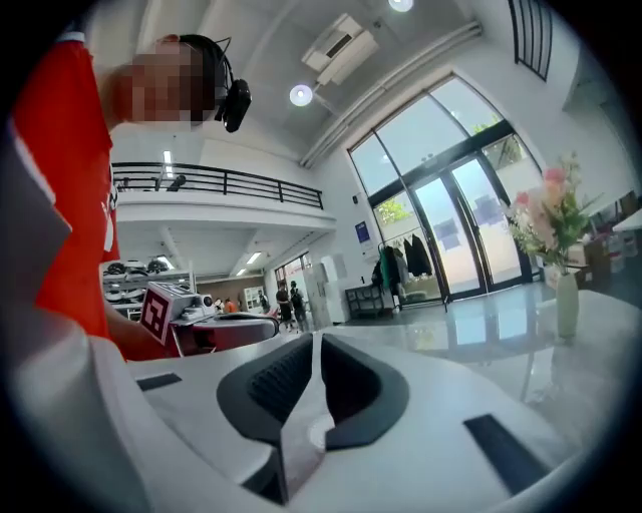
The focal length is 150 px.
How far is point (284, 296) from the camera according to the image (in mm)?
4787

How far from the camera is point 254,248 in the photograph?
14.546ft

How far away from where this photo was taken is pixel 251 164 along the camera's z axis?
10.653 feet

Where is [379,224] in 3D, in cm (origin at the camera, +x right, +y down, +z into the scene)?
(143.6, -71.9, 349.6)

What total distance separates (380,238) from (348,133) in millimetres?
3051

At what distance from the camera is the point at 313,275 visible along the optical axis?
166.78 inches

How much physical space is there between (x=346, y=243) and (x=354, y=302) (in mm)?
1453

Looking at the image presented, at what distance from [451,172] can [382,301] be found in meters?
3.065

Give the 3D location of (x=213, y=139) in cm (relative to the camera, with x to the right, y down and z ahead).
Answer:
(-270.2, -289.4, 277.1)

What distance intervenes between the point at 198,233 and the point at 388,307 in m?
4.458

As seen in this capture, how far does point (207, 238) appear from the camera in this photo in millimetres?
3130

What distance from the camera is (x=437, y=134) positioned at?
223.1 centimetres

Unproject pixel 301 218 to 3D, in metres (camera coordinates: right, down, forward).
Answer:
(-0.441, -0.822, 3.414)

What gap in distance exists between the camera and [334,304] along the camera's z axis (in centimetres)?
359.5

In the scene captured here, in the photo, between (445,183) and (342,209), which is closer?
(445,183)

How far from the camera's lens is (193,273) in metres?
1.892

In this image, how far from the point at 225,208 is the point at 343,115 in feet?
11.850

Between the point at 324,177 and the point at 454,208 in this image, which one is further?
the point at 324,177

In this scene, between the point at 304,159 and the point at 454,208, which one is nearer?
the point at 454,208

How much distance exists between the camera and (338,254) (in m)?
3.921

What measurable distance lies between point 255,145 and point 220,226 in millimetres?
2584
